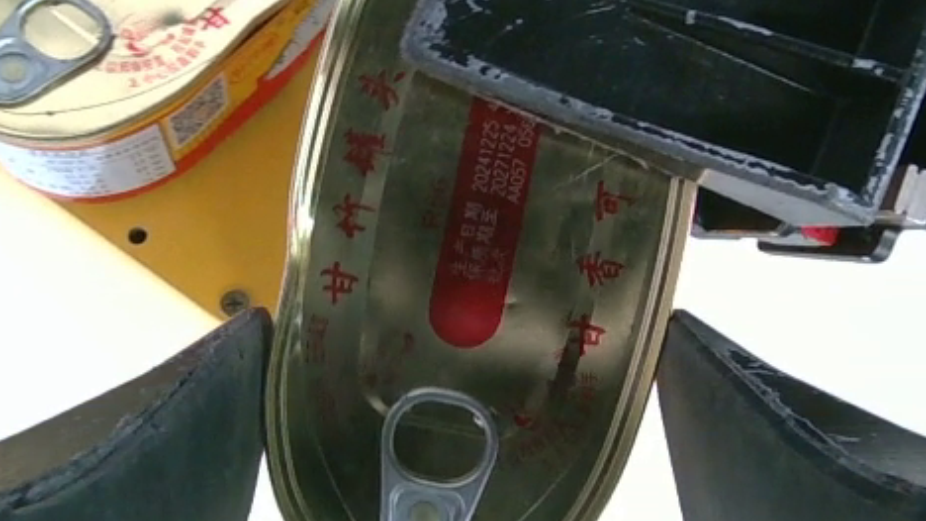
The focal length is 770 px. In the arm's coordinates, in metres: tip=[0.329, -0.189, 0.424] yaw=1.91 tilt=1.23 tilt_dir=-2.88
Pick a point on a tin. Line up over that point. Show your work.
Tin: at (483, 258)
Where the gripper would land: (463, 327)
Offset right in the picture ≈ 0.001 m
Offset up in the picture ≈ 0.009 m
Picture right, in the arm's axes = (cos(yaw), sin(yaw)) = (cos(1.91), sin(1.91)) = (-0.333, 0.943)
Picture up, in the arm's axes = (-sin(yaw), cos(yaw)) = (-0.943, -0.333)
Move = offset right × picture right + offset up × picture up = 0.001 × (-0.333, 0.943) + 0.009 × (-0.943, -0.333) = (-0.009, -0.002) m
Goal = tip + move = (0.329, -0.189) + (-0.009, -0.002) = (0.320, -0.191) m
Distance to move = √((-0.009)² + (-0.002)²) = 0.009 m
Lined up before the move (within 0.02 m)? 0.009 < 0.02, so yes
